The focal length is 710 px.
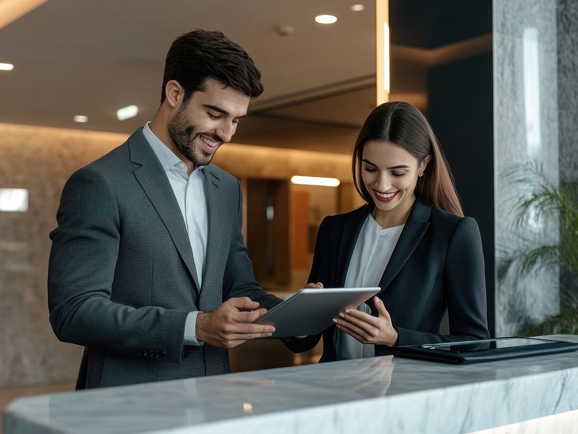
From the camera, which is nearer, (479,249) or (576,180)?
(479,249)

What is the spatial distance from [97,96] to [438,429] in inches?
264

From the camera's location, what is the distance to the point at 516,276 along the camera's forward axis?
11.9 ft

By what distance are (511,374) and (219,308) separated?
72cm

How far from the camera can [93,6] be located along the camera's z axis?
4.65 m

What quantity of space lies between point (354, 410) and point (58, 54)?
17.4 ft

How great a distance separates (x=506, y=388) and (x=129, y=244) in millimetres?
1052

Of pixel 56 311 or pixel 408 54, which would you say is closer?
pixel 56 311

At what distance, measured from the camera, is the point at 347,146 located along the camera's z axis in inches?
410

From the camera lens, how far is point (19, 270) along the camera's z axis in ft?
30.0

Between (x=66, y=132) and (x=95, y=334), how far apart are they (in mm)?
8279

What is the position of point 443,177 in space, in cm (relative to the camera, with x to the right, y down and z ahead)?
(53, -13, 242)

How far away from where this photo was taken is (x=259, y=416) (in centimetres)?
97

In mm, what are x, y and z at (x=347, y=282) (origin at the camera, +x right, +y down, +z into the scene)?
(196, 218, 2368)

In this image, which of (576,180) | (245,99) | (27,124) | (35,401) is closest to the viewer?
(35,401)

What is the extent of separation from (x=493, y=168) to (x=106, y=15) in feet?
9.33

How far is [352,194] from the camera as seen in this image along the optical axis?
11152mm

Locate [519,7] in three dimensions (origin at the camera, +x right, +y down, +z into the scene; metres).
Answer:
(1.22, -1.11, 3.75)

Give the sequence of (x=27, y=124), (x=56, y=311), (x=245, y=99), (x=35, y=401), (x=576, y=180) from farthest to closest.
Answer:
(x=27, y=124), (x=576, y=180), (x=245, y=99), (x=56, y=311), (x=35, y=401)

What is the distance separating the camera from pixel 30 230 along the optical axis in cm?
925

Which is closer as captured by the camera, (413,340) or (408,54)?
(413,340)

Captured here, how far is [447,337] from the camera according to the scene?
208 cm

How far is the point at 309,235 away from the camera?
36.2 ft
